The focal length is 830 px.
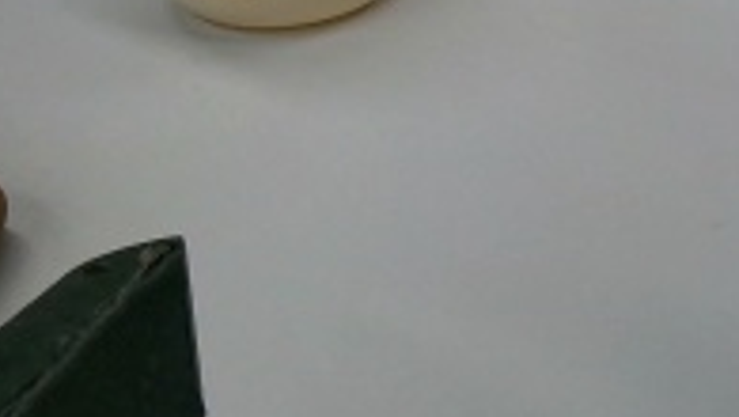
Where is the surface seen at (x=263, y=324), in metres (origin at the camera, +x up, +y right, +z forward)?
(-0.028, -0.025, 0.205)

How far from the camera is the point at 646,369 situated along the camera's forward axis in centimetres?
18.1

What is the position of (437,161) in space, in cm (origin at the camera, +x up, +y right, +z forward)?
(1.4, 2.1, 24.7)

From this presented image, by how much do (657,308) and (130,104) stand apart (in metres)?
0.185

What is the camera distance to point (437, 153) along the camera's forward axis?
0.822ft

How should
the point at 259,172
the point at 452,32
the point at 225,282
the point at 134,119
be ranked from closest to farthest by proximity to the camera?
the point at 225,282 < the point at 259,172 < the point at 134,119 < the point at 452,32

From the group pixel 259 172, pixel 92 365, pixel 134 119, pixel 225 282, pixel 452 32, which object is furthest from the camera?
pixel 452 32

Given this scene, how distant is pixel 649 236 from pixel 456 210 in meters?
0.053

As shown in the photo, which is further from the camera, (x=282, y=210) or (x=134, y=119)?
(x=134, y=119)

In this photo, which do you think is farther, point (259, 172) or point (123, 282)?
point (259, 172)

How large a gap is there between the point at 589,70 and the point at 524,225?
82 mm

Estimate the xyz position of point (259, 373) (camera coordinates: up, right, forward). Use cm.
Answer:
(-3.8, -2.5, 19.4)

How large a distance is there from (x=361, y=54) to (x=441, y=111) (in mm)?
47

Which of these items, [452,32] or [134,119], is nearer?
[134,119]

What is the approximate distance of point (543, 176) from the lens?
0.237 meters

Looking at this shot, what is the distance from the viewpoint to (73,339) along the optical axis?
0.075 meters

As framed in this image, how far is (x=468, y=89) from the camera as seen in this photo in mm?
275

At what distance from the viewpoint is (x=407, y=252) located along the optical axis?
8.61 inches

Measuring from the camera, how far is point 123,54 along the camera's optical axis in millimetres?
313

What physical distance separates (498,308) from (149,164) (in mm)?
121

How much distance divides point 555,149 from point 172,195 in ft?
0.373

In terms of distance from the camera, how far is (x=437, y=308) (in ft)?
0.666

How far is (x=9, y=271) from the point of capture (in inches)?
9.06
